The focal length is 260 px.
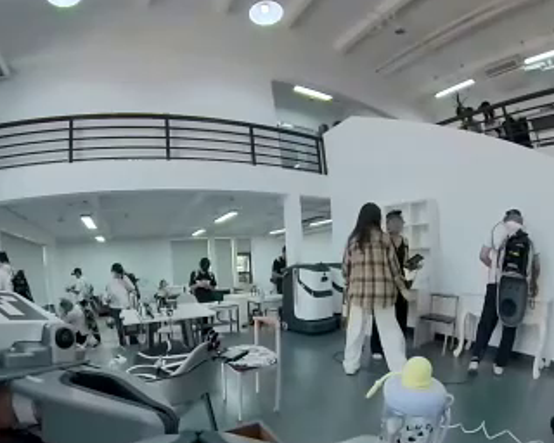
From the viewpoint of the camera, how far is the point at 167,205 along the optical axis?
4374 millimetres

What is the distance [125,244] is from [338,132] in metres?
4.721

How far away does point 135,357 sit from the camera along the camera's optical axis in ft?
3.659

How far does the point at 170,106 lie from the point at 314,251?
12.573ft

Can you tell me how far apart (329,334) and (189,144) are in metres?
3.672

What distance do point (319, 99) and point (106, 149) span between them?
422.3 cm

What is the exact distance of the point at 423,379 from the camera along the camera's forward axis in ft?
0.944

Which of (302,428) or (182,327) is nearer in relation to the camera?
(302,428)

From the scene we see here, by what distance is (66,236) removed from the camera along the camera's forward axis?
434.5 cm

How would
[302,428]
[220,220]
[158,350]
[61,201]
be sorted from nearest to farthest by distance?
1. [158,350]
2. [302,428]
3. [61,201]
4. [220,220]

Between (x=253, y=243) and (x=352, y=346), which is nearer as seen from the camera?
(x=352, y=346)

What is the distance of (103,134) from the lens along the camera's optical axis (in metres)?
3.543

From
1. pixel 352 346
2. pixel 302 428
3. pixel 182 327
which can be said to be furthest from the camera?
pixel 352 346

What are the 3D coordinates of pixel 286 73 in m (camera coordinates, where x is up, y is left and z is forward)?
(2.897, -0.288, 5.263)

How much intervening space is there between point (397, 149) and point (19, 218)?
641.0 centimetres

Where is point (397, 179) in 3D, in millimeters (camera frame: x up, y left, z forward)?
(690, -1819, 4170)

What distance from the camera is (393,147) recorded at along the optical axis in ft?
13.955

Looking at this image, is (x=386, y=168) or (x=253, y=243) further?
(x=253, y=243)

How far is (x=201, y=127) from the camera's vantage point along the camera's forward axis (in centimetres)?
432.1

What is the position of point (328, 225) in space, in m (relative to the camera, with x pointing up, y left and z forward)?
(-0.074, -1.066, 5.755)

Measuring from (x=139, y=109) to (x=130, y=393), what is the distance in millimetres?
4673

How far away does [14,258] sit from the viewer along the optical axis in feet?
10.634

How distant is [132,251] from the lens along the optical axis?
194.29 inches
